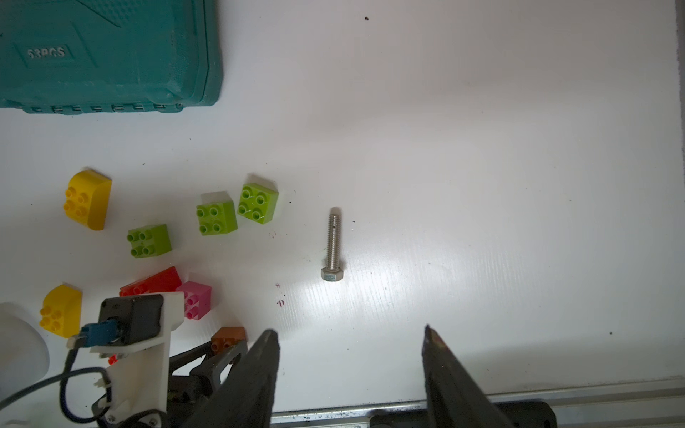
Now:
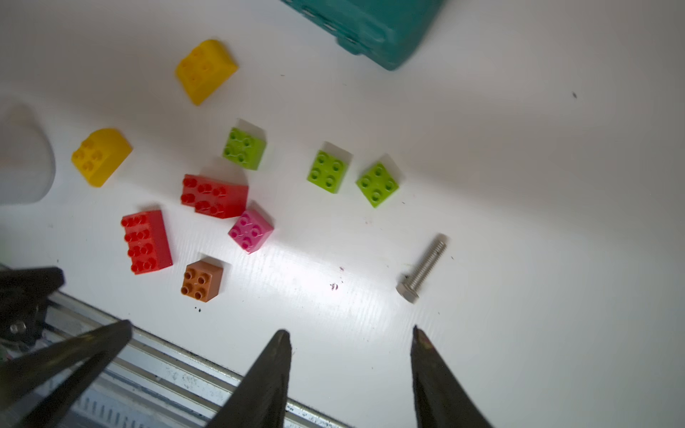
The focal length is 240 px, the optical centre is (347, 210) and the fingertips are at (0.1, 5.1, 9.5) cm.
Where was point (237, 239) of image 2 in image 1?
[187, 315]
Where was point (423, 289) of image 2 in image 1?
[345, 261]
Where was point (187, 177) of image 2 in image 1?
[123, 289]
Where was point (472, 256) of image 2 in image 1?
[367, 209]
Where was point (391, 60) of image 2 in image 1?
[199, 99]
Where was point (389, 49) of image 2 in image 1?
[183, 96]
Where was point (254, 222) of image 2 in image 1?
[191, 293]
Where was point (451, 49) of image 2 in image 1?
[248, 52]
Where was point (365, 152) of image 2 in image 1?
[234, 182]
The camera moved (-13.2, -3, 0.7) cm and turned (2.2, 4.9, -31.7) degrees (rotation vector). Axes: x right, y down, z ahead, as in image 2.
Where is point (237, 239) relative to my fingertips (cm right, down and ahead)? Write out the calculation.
Same point in image 1: (187, 315)
Lens distortion: small
Without the rotation = (187, 315) rotated by (-2.2, -4.9, 31.7) degrees = (117, 219)
Parallax in x = 117 - 237 = -120 px
Pixels from centre = 117 - 347 = -230 px
Depth = (focal length × move right - pixels from centre × move ahead) / parallax = (240 × (-13.2) - (-230) × 0.7) / (-120) = (-3168 - (-161)) / (-120) = -3007 / (-120) = 25.1 cm
Right of the camera ≈ -11.6 cm
Down from the camera ≈ 2.9 cm
From the fingertips = (right, down, depth) - fingertips = (-11.6, 2.9, 25.1) - (0.1, 5.1, 9.5) = (-11.7, -2.2, 15.6) cm
Would the fingertips close on that exact spot? no
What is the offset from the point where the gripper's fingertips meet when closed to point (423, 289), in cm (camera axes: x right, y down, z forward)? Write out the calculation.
Same point in image 1: (345, 261)
Lens distortion: small
Without the rotation = (345, 261) rotated by (-2.2, -4.9, 31.7) degrees = (296, 256)
Parallax in x = 296 - 423 = -127 px
Pixels from centre = 296 - 347 = -51 px
Depth = (focal length × move right - pixels from centre × move ahead) / parallax = (240 × (-13.2) - (-51) × 0.7) / (-127) = (-3168 - (-35.7)) / (-127) = -3132.3 / (-127) = 24.7 cm
Right of the camera ≈ 7.7 cm
Down from the camera ≈ 7.6 cm
From the fingertips = (right, down, depth) - fingertips = (7.7, 7.6, 24.7) - (0.1, 5.1, 9.5) = (7.6, 2.5, 15.2) cm
Would the fingertips close on that exact spot? no
